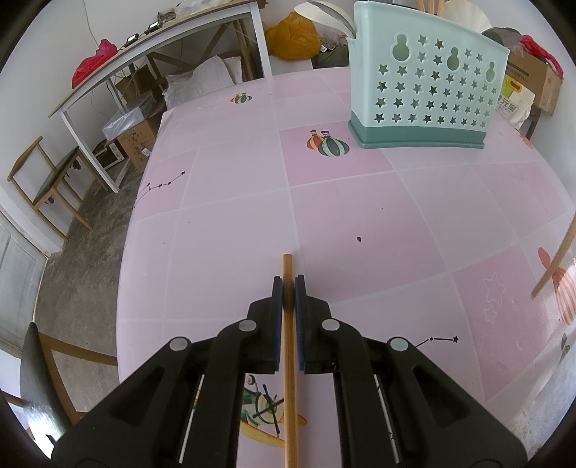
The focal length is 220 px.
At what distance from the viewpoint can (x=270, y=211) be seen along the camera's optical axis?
0.170m

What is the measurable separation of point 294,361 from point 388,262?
0.275 ft

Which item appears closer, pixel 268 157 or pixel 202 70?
pixel 268 157

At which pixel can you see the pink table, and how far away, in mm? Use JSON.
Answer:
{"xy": [396, 215], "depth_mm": 151}

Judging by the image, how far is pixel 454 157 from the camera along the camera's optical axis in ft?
0.591

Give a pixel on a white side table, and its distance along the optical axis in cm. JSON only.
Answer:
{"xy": [260, 42], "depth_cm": 62.0}

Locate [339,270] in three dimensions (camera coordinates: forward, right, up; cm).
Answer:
(13.4, 3.2, -2.5)

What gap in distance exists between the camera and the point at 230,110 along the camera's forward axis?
0.995 ft

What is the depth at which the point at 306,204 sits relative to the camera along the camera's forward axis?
169 millimetres

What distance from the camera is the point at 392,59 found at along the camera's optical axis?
125mm

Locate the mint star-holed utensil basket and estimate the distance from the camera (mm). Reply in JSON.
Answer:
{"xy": [425, 94], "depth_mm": 148}

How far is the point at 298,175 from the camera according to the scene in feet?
0.620

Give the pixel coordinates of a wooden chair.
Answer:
(54,179)

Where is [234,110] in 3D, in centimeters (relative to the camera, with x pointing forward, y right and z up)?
(30.0, -8.4, 18.4)

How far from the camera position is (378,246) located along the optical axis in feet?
0.459

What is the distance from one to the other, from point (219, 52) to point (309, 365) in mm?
2002

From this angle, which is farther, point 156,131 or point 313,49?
point 313,49

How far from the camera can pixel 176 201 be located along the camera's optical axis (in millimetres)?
196

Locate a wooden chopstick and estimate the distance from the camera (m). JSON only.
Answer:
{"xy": [288, 360], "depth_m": 0.103}

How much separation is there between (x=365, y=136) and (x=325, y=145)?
4.2cm

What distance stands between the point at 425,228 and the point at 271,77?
0.421 meters

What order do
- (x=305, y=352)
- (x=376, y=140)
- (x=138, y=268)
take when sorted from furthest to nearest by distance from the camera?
(x=376, y=140) → (x=138, y=268) → (x=305, y=352)
